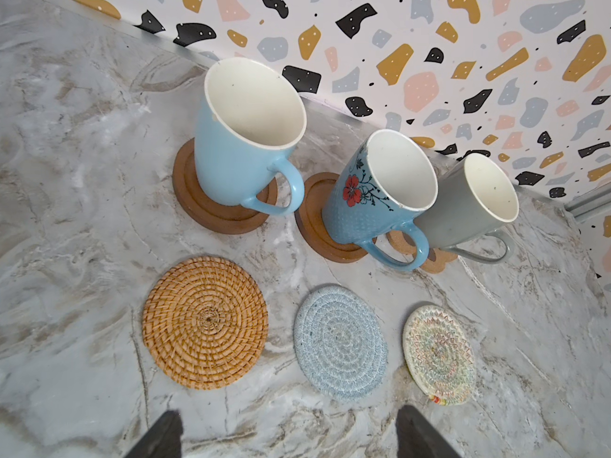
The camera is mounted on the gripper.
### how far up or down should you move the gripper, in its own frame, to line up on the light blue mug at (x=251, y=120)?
5.7 cm up

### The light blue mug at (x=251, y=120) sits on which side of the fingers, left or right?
Left

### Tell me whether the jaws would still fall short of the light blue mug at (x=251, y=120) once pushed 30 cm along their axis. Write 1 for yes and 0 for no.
0

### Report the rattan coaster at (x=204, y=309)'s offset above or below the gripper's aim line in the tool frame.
8.0 cm down

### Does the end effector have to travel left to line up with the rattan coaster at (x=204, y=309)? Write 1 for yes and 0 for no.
1

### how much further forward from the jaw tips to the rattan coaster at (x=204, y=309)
Around 16.5 cm

